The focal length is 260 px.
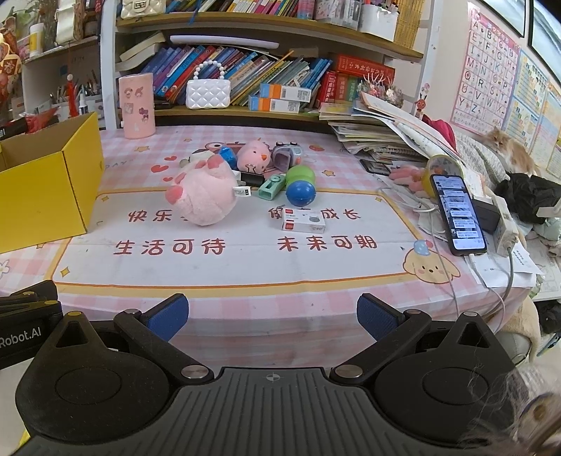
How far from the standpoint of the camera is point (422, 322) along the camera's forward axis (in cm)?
7.7

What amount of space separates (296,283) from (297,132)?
0.533m

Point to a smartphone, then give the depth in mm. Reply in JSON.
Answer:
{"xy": [458, 214], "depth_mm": 362}

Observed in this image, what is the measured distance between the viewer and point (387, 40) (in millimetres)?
556

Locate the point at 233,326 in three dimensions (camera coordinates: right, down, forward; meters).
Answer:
(-0.036, 0.086, 0.231)

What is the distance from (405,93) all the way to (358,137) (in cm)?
45.0

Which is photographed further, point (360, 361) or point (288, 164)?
point (288, 164)

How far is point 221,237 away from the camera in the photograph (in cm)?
31.1

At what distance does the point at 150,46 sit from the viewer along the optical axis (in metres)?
0.534

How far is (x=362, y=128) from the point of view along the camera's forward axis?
0.564m

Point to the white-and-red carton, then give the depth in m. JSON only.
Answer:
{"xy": [303, 222], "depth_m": 0.329}

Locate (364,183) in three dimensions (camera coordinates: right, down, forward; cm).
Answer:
(17.8, -9.7, 48.2)

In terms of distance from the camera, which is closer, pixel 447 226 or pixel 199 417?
pixel 199 417

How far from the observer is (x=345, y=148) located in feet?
2.004

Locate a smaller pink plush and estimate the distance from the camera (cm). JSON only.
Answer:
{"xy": [252, 156], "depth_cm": 40.9}

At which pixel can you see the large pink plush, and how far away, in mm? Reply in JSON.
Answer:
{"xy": [201, 196], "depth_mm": 284}

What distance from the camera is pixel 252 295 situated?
25.2 centimetres

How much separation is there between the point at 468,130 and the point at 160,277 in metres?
1.534

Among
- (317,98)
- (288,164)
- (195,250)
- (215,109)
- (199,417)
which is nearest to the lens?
(199,417)

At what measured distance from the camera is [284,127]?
731mm

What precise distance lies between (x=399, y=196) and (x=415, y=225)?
93 millimetres

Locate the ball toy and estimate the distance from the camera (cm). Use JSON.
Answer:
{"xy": [300, 187], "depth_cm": 36.1}
